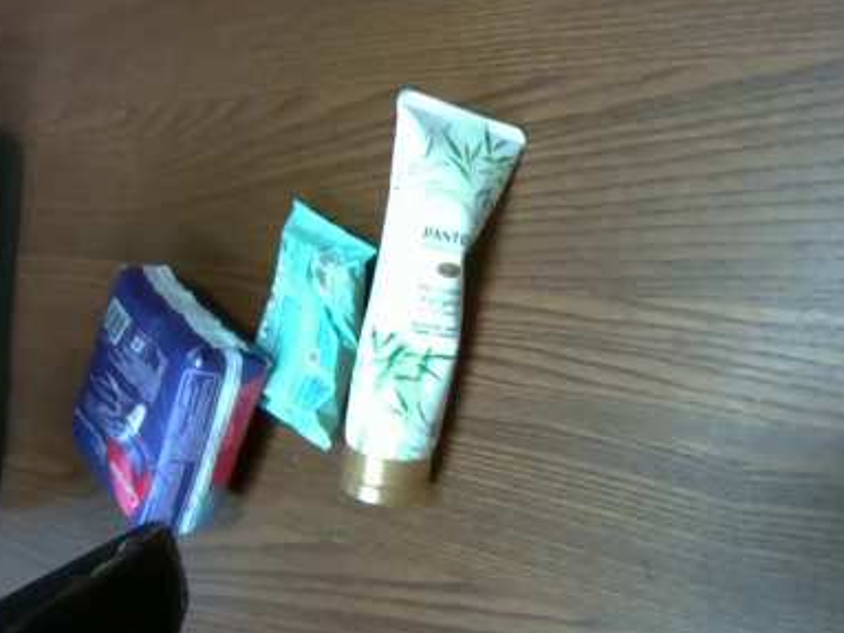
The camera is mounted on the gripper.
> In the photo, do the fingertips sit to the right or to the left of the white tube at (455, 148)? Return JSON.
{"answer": "right"}
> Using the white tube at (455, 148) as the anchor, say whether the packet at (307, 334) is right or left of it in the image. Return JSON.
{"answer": "left"}
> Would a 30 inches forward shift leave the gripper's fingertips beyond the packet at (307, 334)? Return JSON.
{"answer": true}
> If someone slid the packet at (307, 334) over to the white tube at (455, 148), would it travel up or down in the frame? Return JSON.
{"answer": "up"}
